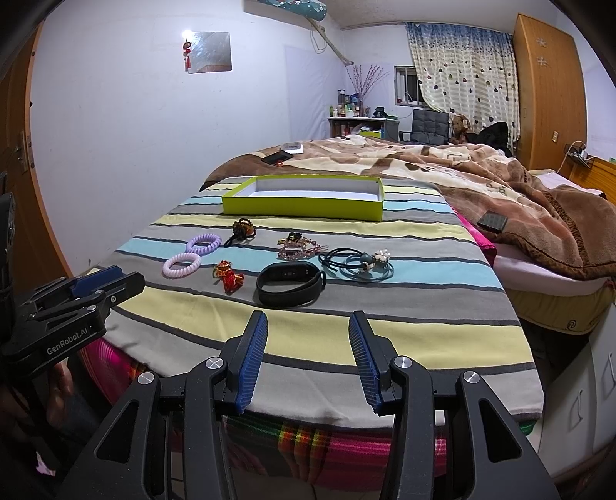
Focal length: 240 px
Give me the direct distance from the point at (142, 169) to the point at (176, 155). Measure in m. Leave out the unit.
0.27

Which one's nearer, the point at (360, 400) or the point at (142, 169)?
point at (360, 400)

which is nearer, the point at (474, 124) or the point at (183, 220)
point at (183, 220)

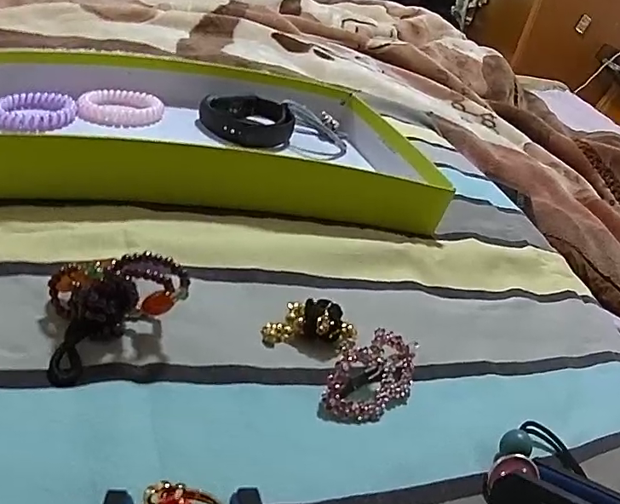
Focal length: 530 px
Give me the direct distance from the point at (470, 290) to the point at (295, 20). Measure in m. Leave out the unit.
1.05

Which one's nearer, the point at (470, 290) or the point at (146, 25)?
point at (470, 290)

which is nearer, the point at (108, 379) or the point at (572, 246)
point at (108, 379)

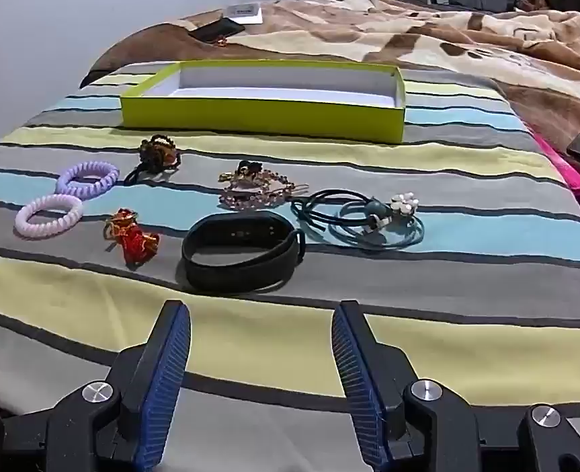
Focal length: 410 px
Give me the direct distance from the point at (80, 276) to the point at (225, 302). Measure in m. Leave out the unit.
0.09

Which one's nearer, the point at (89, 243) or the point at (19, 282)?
point at (19, 282)

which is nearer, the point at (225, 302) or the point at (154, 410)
point at (154, 410)

